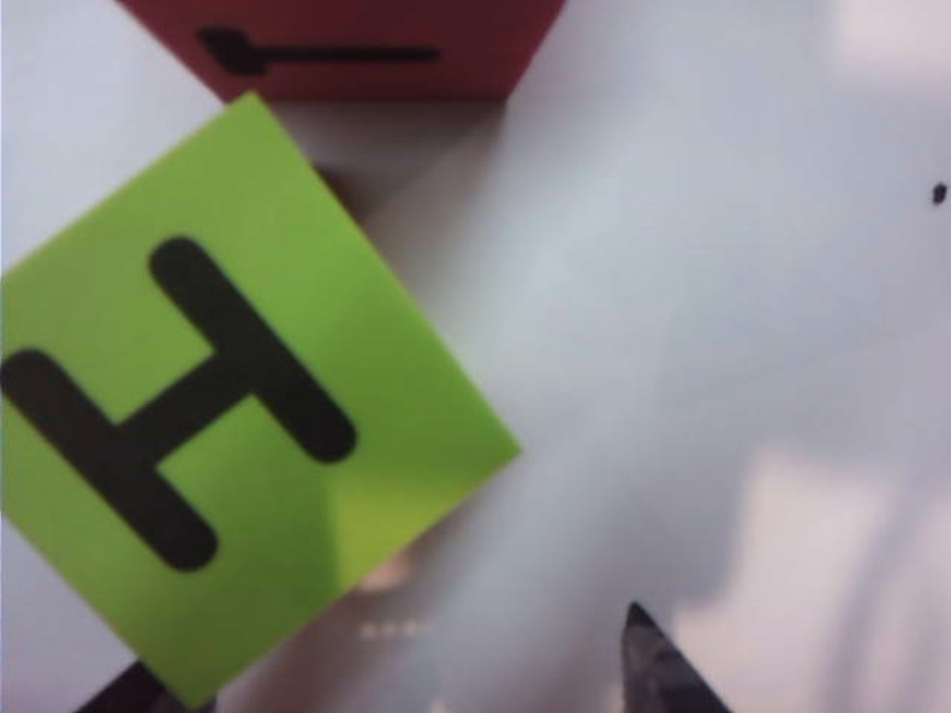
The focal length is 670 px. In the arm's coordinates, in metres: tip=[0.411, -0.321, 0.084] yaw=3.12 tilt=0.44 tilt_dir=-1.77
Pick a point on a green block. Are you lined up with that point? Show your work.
Green block: pixel (299, 519)
Going straight down, the gripper lands at: (424, 536)
Error right in the picture: about -0.014 m
Error up in the picture: about 0.021 m
Picture right, in the arm's axes = (cos(yaw), sin(yaw)) = (cos(3.12), sin(3.12)) = (-1.000, 0.022)
Picture up, in the arm's axes = (-sin(yaw), cos(yaw)) = (-0.022, -1.000)
Move = error right * picture right + error up * picture up = -0.014 * (-1.000, 0.022) + 0.021 * (-0.022, -1.000) = (0.014, -0.021) m
Target = tip + move = (0.411, -0.321) + (0.014, -0.021) = (0.425, -0.342) m
Length of the move = sqrt(0.014^2 + (-0.021)^2) = 0.025 m
Lined up (within 0.02 m)? 0.025 >= 0.02, so no
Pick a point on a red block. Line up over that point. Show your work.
Red block: pixel (275, 48)
Going straight down, the gripper lands at: (424, 536)
Error right in the picture: about -0.021 m
Error up in the picture: about 0.078 m
Picture right, in the arm's axes = (cos(yaw), sin(yaw)) = (cos(3.12), sin(3.12)) = (-1.000, 0.022)
Picture up, in the arm's axes = (-sin(yaw), cos(yaw)) = (-0.022, -1.000)
Move = error right * picture right + error up * picture up = -0.021 * (-1.000, 0.022) + 0.078 * (-0.022, -1.000) = (0.019, -0.078) m
Target = tip + move = (0.411, -0.321) + (0.019, -0.078) = (0.430, -0.399) m
Length of the move = sqrt(0.019^2 + (-0.078)^2) = 0.080 m
Lined up to begin with (within 0.02 m)? 0.080 >= 0.02, so no
